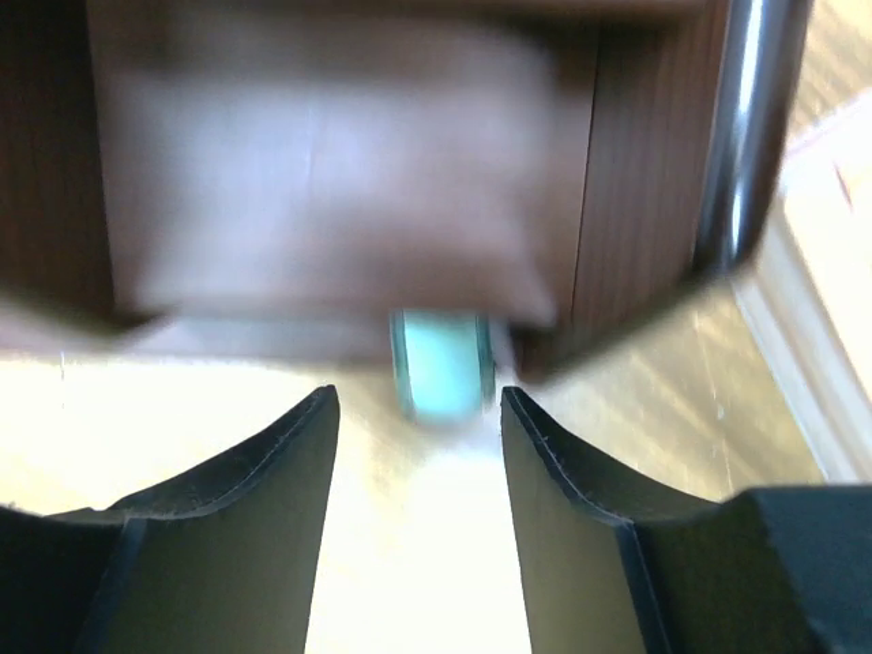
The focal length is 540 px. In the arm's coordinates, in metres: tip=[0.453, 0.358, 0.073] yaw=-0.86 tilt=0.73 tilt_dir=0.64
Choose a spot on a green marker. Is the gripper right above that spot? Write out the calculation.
Green marker: at (439, 365)
Where the gripper would land: (417, 400)
Offset right in the picture ≈ 0.005 m
Offset up in the picture ≈ 0.012 m
Picture right, in the arm's axes = (cos(yaw), sin(yaw)) = (cos(-0.86), sin(-0.86)) = (0.652, -0.758)
Picture up, in the arm's axes = (-sin(yaw), cos(yaw)) = (0.758, 0.652)
Move = offset right · picture right + offset up · picture up = 0.005 · (0.652, -0.758) + 0.012 · (0.758, 0.652) = (0.012, 0.004) m
Target = tip + move = (0.453, 0.358) + (0.012, 0.004) = (0.465, 0.362) m
Length of the move = √(0.012² + 0.004²) = 0.013 m
Lined up (within 0.02 m)? 0.013 < 0.02, so yes
